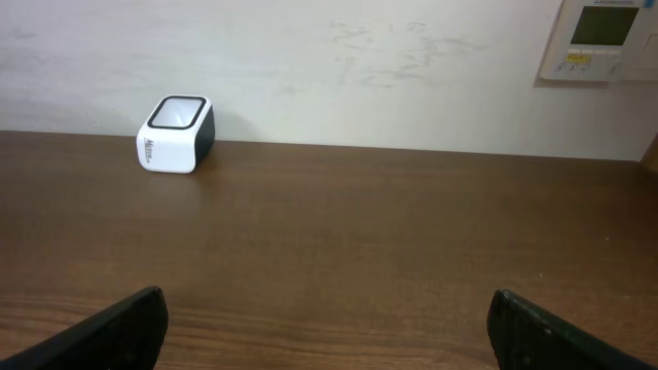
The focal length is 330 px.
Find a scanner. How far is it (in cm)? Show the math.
Position in the image: (176, 134)
Edges: (138, 134), (214, 134)
Span in the image = 214 - 138 = 76 px
Real span: about 11.7 cm
Distance = focal length * real span / span in the image = 330 * 11.7 / 76 = 50.8 cm
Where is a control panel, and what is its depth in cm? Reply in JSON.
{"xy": [602, 38], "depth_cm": 52.5}
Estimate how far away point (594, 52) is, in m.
0.54
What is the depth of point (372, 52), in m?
0.56
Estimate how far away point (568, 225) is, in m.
0.43
